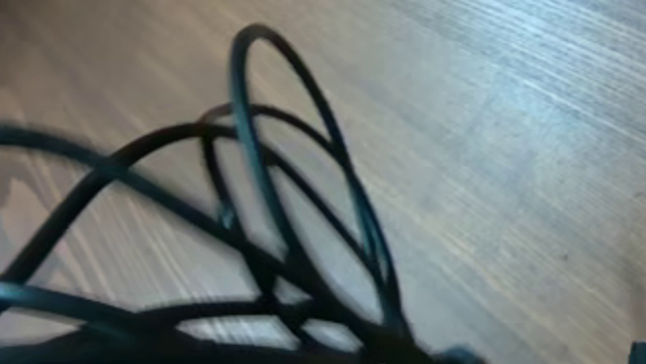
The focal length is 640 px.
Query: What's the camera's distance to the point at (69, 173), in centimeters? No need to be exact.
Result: approximately 60 cm
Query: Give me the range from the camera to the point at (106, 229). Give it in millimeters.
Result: approximately 547 mm
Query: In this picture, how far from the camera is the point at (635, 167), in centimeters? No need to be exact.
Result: approximately 26 cm
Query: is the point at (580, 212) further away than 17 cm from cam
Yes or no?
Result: yes
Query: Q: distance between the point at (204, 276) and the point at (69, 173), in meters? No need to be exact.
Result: approximately 0.21 m
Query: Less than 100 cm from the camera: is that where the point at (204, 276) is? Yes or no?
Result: yes
